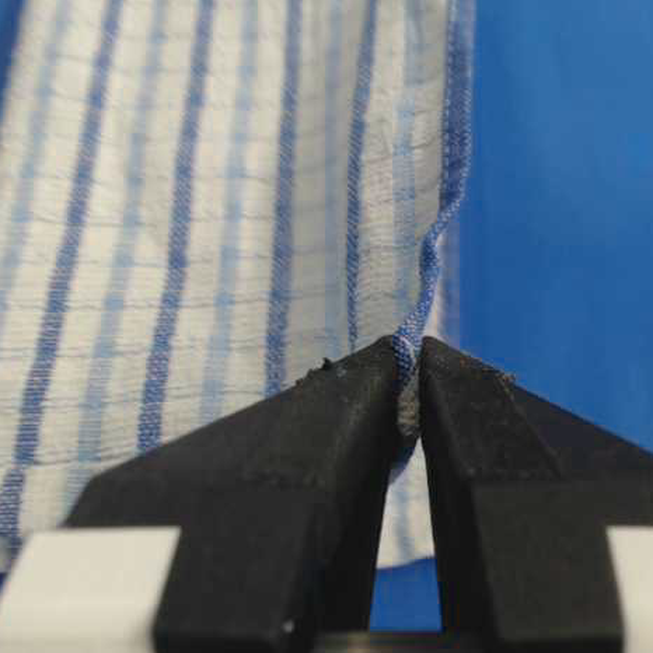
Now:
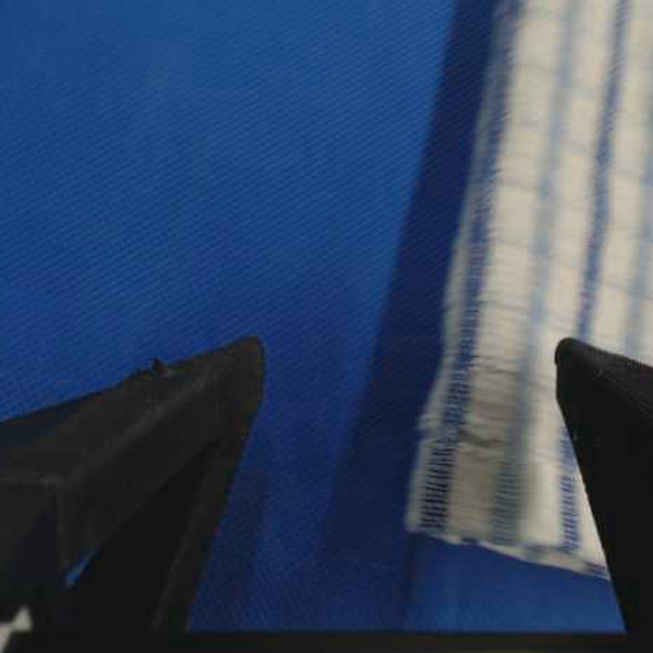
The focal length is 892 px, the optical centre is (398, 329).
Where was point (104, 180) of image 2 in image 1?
out of view
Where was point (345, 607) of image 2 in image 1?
out of view
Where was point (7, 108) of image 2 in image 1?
out of view
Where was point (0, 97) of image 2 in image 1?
out of view
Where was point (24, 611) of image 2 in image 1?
on the gripper
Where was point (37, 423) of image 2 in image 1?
on the gripper
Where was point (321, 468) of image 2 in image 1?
out of view
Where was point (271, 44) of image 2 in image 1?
out of view
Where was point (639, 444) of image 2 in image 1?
on the gripper
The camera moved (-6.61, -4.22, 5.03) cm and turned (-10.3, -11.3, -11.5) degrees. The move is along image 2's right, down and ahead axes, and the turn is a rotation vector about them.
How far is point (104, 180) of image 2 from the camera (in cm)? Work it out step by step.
In image 1: out of view, so can't triangulate
Depth ≈ 18.1 cm
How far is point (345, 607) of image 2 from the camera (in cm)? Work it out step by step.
In image 1: out of view, so can't triangulate
Depth ≈ 17.6 cm
